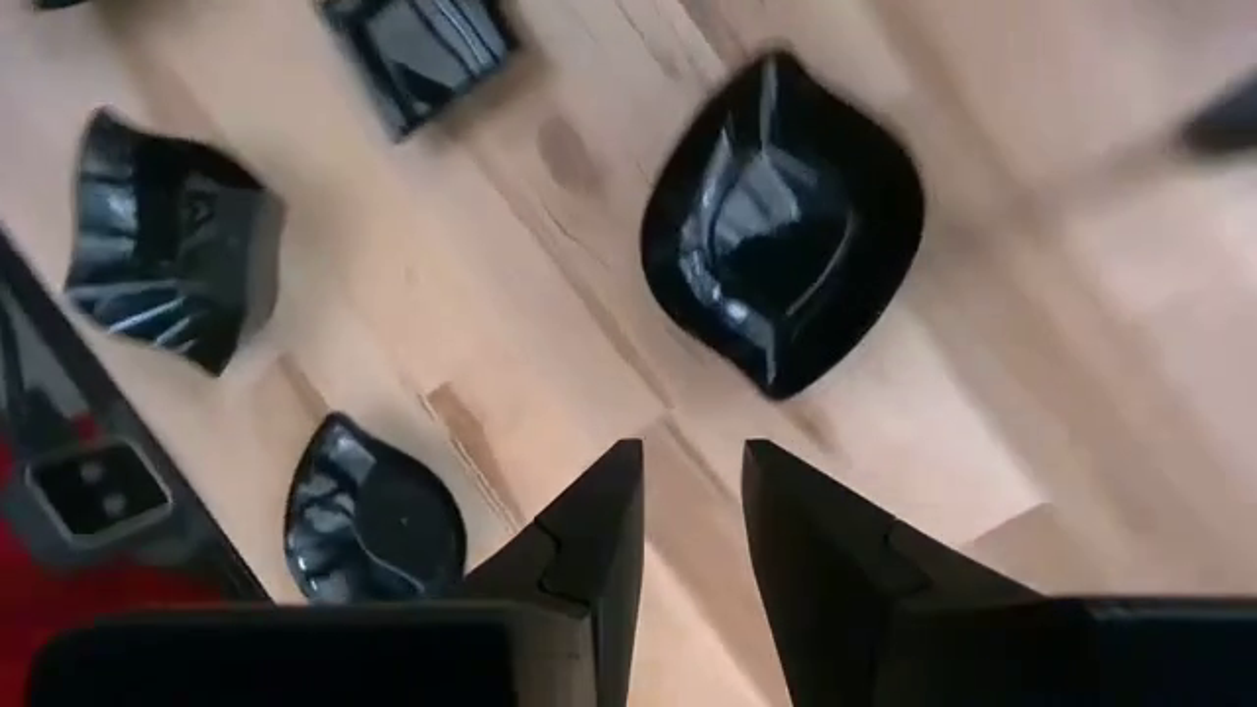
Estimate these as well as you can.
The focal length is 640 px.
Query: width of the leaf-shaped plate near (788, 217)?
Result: around 3 inches
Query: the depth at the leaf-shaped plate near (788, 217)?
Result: around 8 inches
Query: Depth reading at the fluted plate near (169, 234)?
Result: around 10 inches
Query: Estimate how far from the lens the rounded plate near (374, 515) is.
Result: around 10 inches
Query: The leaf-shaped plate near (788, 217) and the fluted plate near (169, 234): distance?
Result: around 10 inches
